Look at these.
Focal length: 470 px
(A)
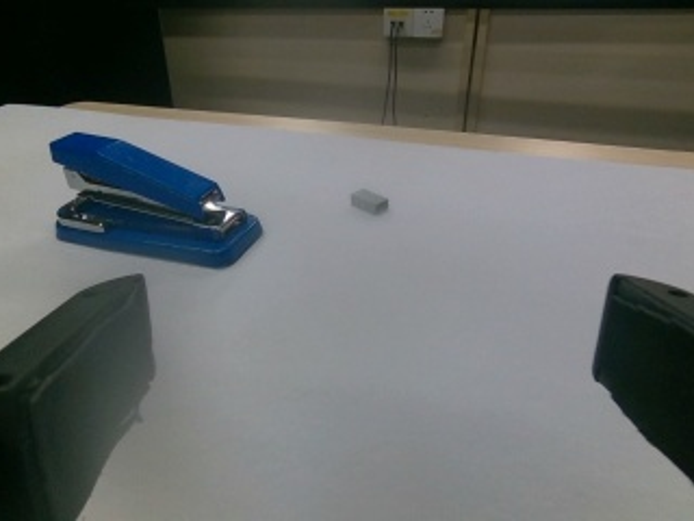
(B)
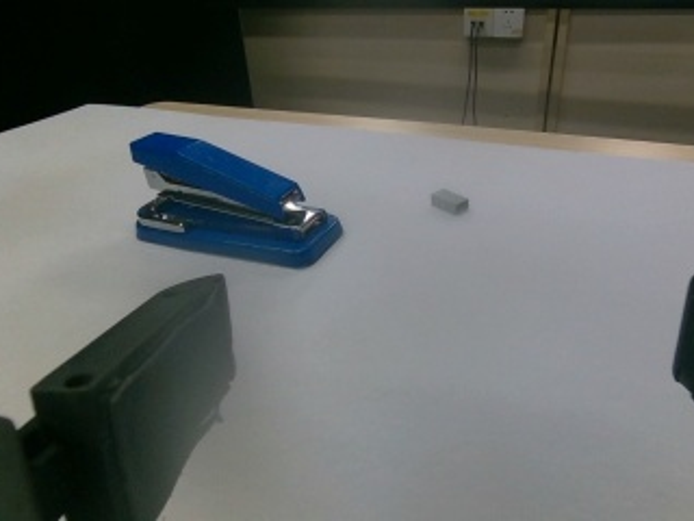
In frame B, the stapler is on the left.
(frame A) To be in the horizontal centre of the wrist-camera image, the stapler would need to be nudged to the right.
